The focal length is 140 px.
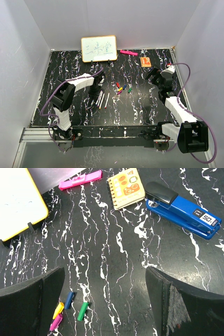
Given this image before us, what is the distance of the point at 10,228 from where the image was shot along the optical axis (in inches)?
18.25

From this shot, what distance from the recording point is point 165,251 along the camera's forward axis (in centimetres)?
27.2

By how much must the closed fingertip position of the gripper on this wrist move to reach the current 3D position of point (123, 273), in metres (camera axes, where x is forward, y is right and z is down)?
(0.146, 0.033, 0.027)

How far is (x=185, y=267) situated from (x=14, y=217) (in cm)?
52.1

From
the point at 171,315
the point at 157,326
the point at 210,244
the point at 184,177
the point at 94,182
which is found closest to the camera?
the point at 171,315

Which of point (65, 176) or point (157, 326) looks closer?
point (157, 326)

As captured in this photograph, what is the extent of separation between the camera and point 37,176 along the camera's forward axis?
0.468 meters

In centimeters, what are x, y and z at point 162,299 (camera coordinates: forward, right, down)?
(10.2, 3.7, 3.5)

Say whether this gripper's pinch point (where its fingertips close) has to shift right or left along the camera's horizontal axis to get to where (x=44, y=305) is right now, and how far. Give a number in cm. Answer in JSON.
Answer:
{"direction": "left", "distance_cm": 4.2}

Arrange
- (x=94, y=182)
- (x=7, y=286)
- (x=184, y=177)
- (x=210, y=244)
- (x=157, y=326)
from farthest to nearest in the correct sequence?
(x=7, y=286) > (x=94, y=182) > (x=184, y=177) > (x=210, y=244) > (x=157, y=326)

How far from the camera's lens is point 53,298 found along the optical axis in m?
0.118

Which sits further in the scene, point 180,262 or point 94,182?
point 94,182

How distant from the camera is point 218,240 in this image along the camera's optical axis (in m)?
0.239

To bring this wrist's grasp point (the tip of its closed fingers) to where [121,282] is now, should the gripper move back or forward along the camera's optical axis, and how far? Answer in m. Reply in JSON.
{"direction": "forward", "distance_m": 0.142}

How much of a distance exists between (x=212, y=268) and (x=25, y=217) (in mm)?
518

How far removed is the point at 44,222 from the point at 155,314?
0.464 meters

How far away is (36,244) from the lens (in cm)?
44.9

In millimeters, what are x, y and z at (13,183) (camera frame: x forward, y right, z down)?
(422, -305, -217)

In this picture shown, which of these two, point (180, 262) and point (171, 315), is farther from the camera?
point (180, 262)

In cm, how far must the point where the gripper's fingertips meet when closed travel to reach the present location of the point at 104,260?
17.6

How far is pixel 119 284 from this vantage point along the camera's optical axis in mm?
293

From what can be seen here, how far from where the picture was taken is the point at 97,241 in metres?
0.348

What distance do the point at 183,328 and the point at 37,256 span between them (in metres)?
0.448

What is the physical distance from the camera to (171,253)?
0.874ft

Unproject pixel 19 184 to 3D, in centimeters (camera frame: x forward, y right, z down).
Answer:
(41.9, -28.5, -21.1)

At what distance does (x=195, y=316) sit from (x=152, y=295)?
62 mm

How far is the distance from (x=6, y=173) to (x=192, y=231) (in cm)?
54.1
